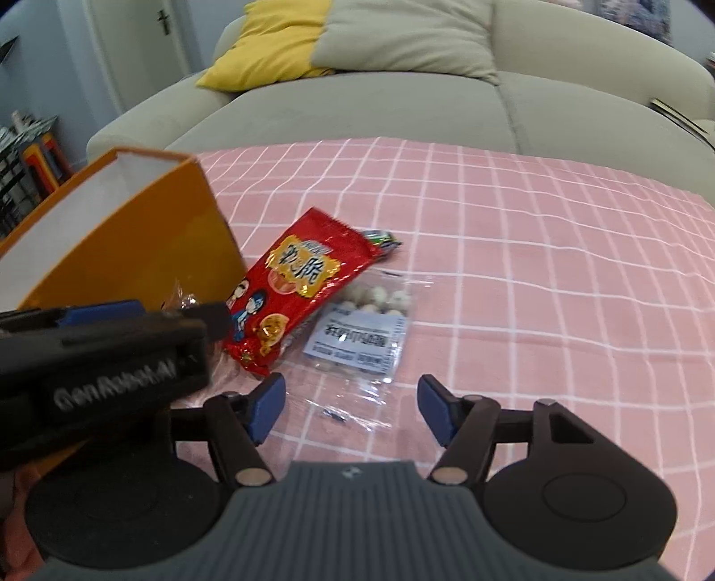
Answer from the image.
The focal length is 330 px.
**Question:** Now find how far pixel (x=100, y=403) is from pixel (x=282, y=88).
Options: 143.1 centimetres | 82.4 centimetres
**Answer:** 82.4 centimetres

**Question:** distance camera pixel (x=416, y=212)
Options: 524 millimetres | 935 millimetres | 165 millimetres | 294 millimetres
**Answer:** 294 millimetres

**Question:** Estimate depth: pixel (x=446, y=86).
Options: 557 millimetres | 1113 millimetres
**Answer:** 557 millimetres

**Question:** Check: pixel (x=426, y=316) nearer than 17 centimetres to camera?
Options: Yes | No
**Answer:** No

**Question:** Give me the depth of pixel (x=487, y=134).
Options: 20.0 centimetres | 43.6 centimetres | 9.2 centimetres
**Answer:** 43.6 centimetres

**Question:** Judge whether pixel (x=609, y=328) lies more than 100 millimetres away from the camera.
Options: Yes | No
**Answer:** Yes

